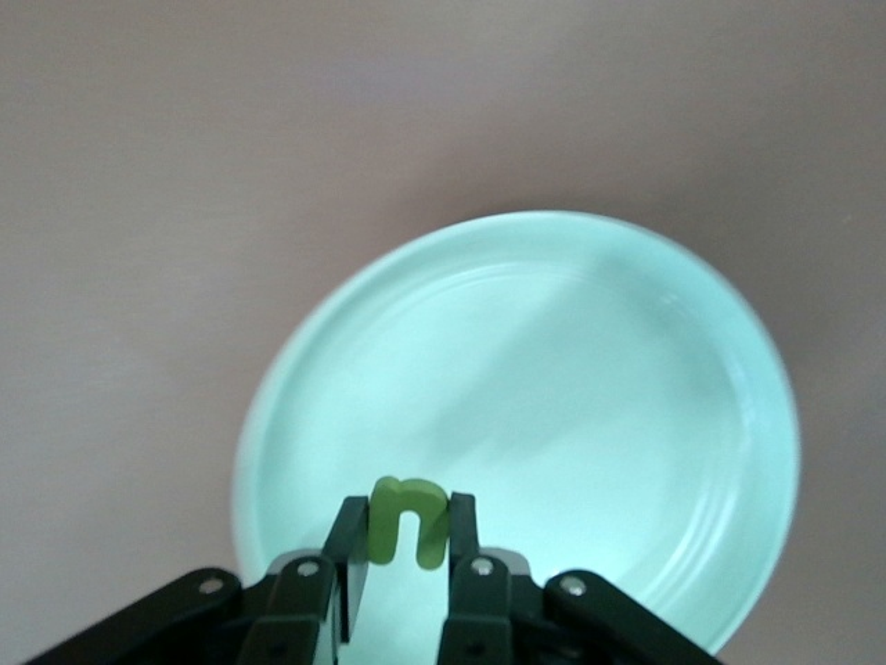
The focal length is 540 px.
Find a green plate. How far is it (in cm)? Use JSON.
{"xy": [555, 366], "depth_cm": 19.9}
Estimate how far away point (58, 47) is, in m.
0.173
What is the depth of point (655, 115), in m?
0.193
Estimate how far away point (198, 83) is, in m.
0.178
